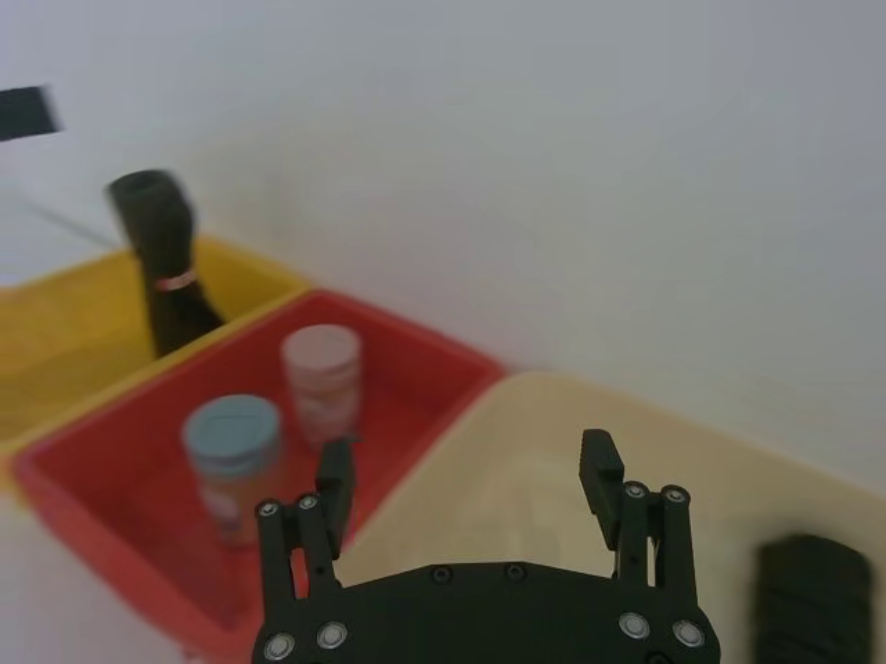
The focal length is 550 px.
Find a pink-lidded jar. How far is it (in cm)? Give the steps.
Pixel: (321, 353)
Opposite edges: (292, 393), (361, 376)
Apparent span = sqrt((361 - 292)^2 + (393 - 376)^2) = 71 px
Real span: about 4.7 cm
Depth = focal length * real span / apparent span = 550 * 4.7 / 71 = 36.4 cm
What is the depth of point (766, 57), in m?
0.238
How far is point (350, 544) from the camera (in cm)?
25.4
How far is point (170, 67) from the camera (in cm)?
44.8
